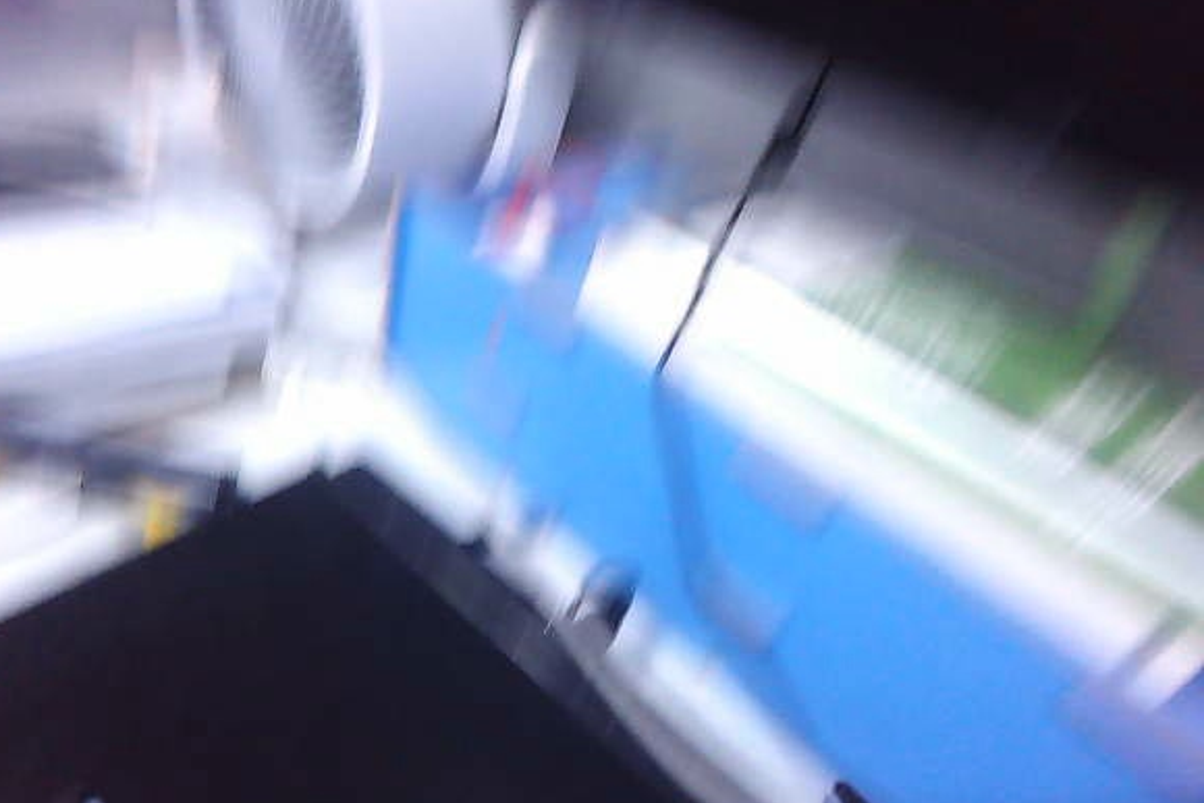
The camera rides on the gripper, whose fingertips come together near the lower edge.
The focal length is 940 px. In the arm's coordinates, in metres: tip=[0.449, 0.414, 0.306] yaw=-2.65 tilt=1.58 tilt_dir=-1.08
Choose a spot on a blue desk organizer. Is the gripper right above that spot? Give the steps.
Blue desk organizer: at (769, 569)
Spot straight below the gripper: below the picture
Offset right in the picture ≈ 0.112 m
Offset up in the picture ≈ 0.216 m
Picture right, in the arm's axes = (cos(yaw), sin(yaw)) = (cos(-2.65), sin(-2.65)) = (-0.882, -0.472)
Picture up, in the arm's axes = (-sin(yaw), cos(yaw)) = (0.472, -0.882)
Move = offset right × picture right + offset up × picture up = 0.112 × (-0.882, -0.472) + 0.216 × (0.472, -0.882) = (0.003, -0.243) m
Goal = tip + move = (0.449, 0.414) + (0.003, -0.243) = (0.452, 0.171) m
Length of the move = √(0.003² + (-0.243)²) = 0.243 m
Lined up (within 0.02 m)? 0.243 ≥ 0.02, so no
